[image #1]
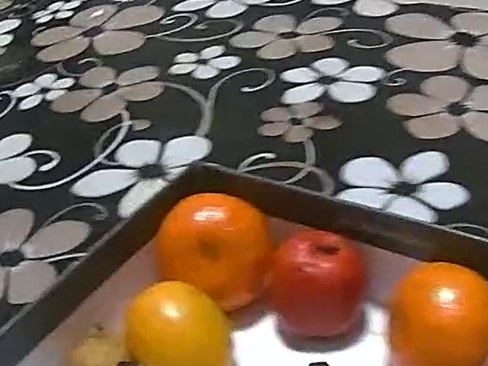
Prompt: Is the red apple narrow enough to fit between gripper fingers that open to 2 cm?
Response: No.

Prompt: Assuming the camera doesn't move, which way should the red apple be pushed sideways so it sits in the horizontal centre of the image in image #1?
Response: left

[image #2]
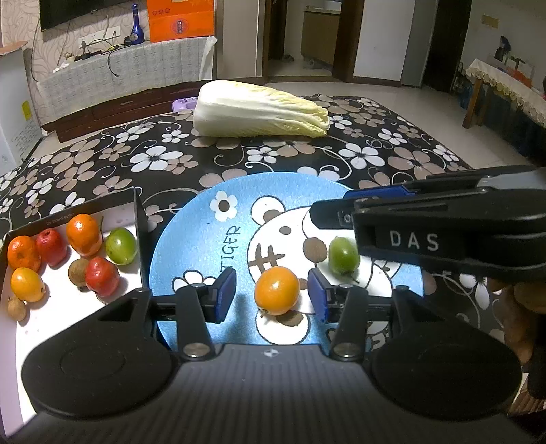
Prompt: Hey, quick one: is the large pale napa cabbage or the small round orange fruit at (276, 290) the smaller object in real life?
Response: small round orange fruit

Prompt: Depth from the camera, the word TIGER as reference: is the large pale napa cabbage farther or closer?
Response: farther

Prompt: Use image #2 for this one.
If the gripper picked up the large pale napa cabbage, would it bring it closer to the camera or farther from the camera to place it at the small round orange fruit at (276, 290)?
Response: closer

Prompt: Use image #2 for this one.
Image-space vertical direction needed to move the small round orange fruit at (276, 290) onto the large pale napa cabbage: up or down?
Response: up

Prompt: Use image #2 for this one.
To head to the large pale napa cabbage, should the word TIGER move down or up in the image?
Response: up

